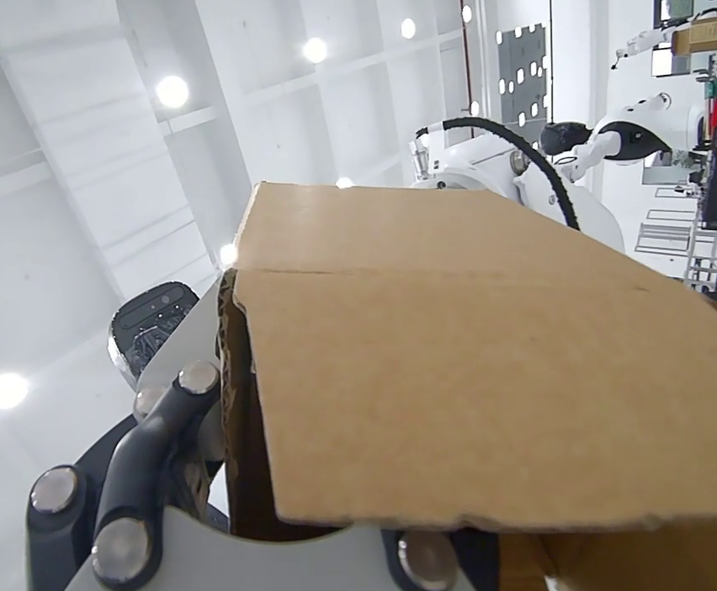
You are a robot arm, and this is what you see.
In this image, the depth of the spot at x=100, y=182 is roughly 3.16 m.
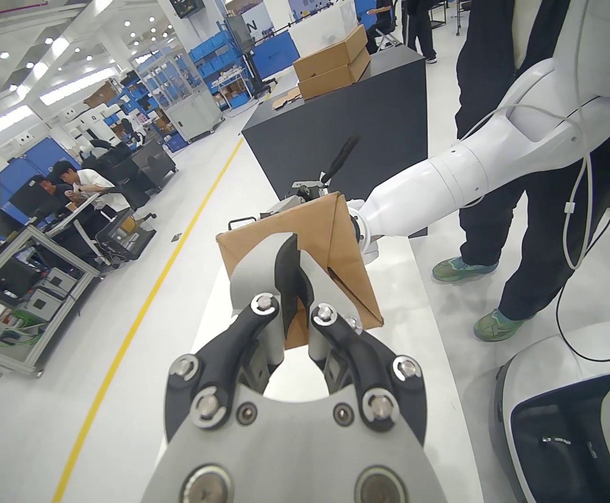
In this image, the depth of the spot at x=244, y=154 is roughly 3.47 m.
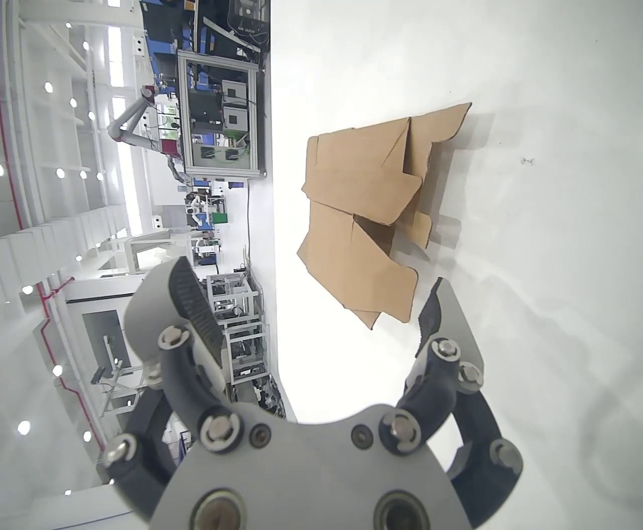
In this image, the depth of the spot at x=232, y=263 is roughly 6.14 m.
